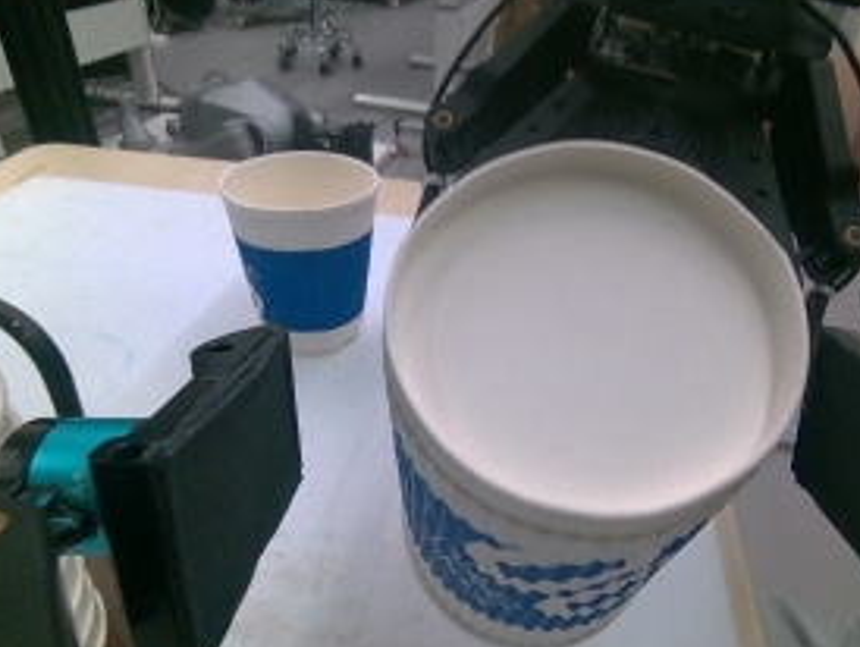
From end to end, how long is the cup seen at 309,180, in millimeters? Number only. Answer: 111
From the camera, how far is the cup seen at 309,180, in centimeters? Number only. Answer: 37.7
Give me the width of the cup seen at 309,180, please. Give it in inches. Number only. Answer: 2.5
